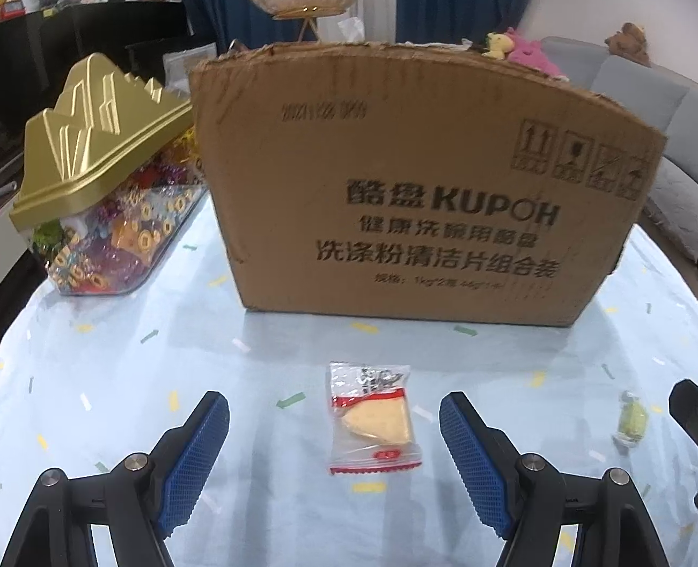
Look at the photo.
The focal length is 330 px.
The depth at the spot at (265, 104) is 11.6 centimetres.
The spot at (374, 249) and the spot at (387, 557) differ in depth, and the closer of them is the spot at (387, 557).
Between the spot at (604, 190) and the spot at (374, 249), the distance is 12.6 centimetres.
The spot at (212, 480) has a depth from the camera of 12.9 centimetres.
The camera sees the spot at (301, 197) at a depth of 14.7 centimetres.
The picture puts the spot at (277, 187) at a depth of 14.4 centimetres.
